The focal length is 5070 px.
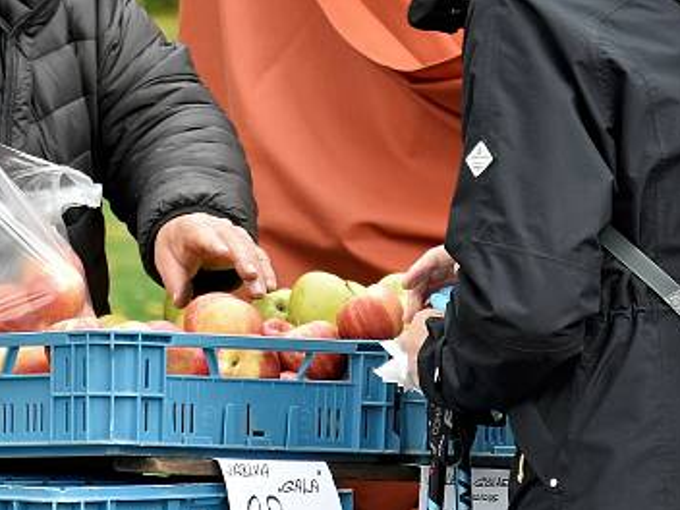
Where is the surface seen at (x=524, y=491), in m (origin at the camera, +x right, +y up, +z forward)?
(0.24, -0.31, 6.55)

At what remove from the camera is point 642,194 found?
6.43m

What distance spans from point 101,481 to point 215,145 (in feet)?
5.59

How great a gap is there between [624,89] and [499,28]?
0.58 ft

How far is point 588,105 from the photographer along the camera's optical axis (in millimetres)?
6338

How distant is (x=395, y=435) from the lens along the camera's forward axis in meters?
7.61

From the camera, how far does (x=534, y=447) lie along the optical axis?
6.46 metres

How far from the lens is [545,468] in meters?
6.44

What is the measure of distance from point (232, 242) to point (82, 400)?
5.37ft

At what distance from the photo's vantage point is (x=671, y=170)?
6443 mm

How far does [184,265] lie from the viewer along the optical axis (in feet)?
28.1

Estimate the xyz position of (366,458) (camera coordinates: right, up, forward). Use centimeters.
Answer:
(4, -31, 761)

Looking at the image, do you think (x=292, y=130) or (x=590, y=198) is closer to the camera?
(x=590, y=198)

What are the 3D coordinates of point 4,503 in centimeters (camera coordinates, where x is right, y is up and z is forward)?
(-45, -33, 674)

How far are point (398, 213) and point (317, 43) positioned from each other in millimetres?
493

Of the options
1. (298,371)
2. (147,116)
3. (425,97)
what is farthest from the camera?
(425,97)

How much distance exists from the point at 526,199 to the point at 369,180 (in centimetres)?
490

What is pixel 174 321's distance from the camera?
28.4 feet

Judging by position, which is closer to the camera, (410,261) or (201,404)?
(201,404)

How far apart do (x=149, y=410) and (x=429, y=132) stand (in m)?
4.08

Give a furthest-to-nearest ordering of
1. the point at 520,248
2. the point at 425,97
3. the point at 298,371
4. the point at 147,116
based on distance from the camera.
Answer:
1. the point at 425,97
2. the point at 147,116
3. the point at 298,371
4. the point at 520,248

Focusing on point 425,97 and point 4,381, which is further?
point 425,97

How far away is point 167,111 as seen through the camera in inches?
359
